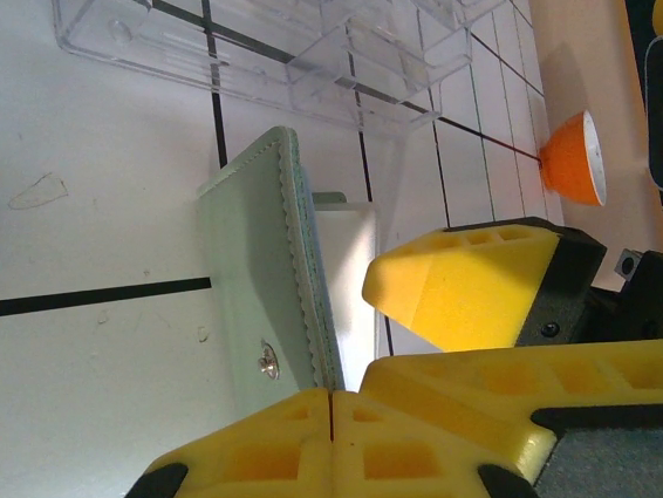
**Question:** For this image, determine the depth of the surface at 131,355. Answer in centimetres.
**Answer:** 14 centimetres.

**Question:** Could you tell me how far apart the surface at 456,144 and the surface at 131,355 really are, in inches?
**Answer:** 12 inches.

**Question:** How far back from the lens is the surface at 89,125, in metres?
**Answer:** 0.13 metres.

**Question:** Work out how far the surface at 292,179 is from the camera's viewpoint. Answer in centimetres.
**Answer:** 9 centimetres.

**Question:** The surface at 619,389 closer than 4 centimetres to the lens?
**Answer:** No.

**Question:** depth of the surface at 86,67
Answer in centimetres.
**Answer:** 14 centimetres.

